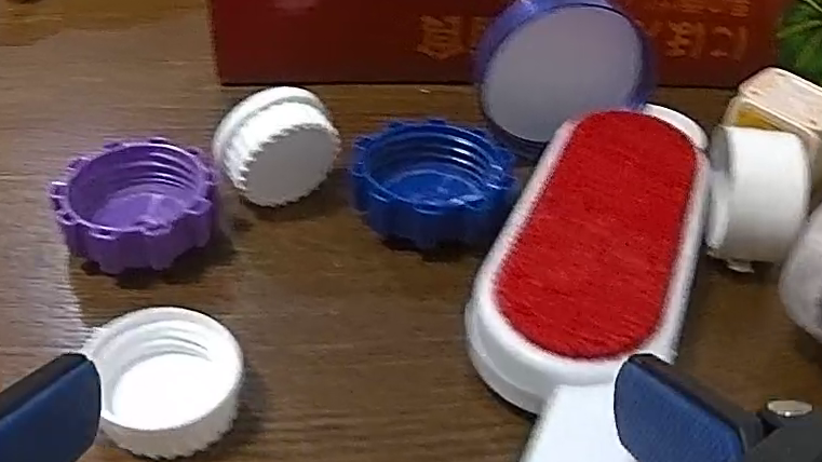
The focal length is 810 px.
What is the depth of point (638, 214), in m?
0.228
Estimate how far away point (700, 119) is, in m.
0.335
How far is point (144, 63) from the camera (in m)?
0.366
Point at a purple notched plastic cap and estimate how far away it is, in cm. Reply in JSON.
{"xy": [113, 205], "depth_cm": 26.6}
